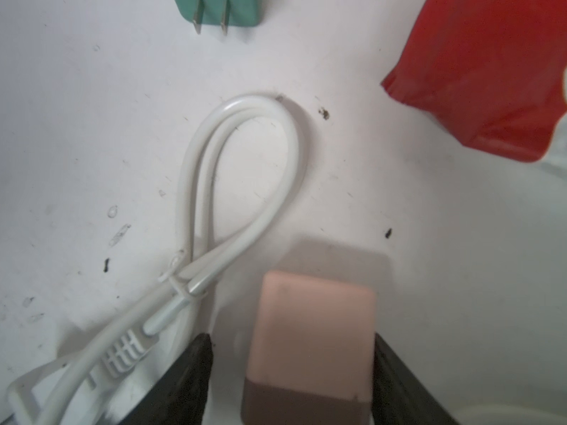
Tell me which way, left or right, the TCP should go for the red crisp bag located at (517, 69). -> Right.
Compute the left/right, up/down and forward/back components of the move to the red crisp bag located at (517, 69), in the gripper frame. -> Right by 3.1 inches, up by 3.6 inches, forward by 1.2 inches.
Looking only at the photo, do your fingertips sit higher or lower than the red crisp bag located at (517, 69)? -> Lower.
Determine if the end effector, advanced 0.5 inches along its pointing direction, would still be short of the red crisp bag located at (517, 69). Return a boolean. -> True
